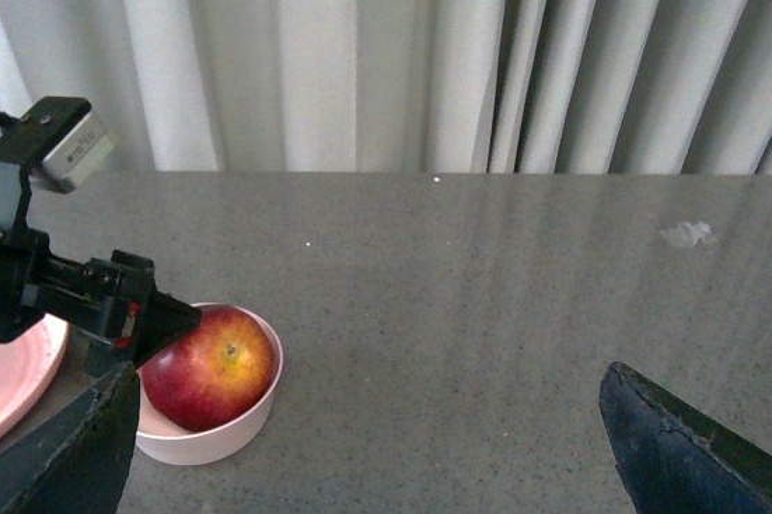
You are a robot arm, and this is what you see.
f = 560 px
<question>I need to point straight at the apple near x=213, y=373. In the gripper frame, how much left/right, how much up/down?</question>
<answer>Left: 77 mm / down: 168 mm.</answer>
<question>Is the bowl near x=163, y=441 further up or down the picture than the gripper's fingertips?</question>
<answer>Down.</answer>
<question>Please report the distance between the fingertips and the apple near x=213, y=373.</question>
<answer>Approximately 262 mm.</answer>
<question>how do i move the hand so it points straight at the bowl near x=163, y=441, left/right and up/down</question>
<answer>Left: 106 mm / down: 199 mm.</answer>
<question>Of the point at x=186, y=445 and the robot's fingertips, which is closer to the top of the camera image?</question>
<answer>The robot's fingertips.</answer>
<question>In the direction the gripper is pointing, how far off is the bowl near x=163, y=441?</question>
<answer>Approximately 159 mm.</answer>
